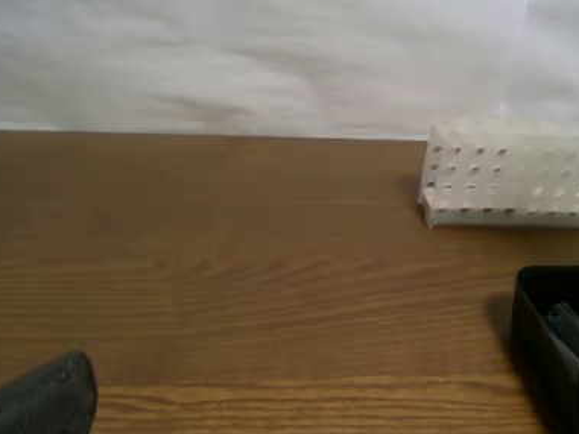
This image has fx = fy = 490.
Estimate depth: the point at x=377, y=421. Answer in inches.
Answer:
11.3in
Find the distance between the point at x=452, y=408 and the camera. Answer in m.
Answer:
0.293m
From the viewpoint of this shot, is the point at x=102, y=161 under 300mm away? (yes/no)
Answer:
no
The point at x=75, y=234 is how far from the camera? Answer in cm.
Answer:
44.5cm
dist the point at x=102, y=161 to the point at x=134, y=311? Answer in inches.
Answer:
10.1in
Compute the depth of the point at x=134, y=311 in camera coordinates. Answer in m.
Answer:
0.365m
